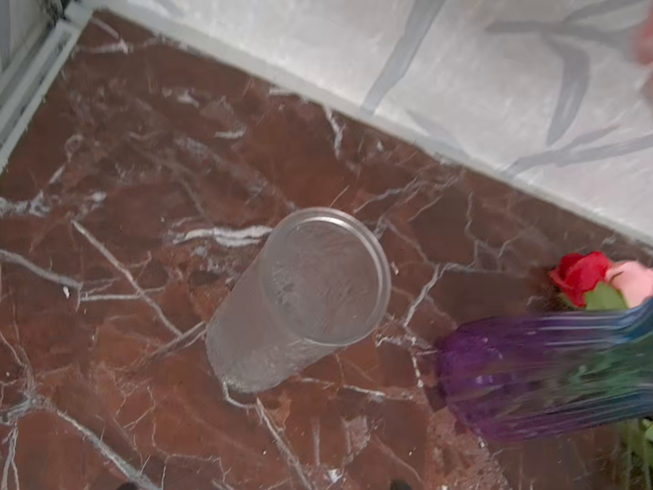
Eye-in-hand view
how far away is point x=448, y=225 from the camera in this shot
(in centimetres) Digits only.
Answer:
50.8
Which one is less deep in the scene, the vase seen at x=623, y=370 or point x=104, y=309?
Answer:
vase seen at x=623, y=370
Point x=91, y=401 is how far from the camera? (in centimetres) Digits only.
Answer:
31.3
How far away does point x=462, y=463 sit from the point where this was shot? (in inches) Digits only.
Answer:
16.2
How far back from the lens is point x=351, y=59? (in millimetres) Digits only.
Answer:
495
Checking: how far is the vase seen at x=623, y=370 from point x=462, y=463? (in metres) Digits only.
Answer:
0.184
